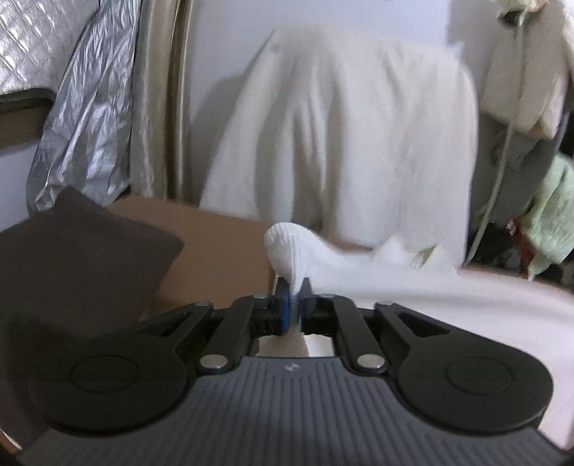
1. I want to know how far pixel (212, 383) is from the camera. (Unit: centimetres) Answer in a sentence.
Pixel (212, 383) is at a depth of 5.5 cm.
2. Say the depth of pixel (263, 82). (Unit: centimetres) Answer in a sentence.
The z-distance from the camera to pixel (263, 82) is 69.4 cm.
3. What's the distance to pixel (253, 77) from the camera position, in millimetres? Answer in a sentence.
The z-distance from the camera to pixel (253, 77) is 697 mm.
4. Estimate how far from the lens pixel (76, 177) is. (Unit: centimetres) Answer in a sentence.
Pixel (76, 177) appears at a camera distance of 66.7 cm.
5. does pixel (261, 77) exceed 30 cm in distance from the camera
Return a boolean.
True
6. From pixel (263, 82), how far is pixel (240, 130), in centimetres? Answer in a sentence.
Pixel (263, 82) and pixel (240, 130) sit about 16.3 cm from each other.
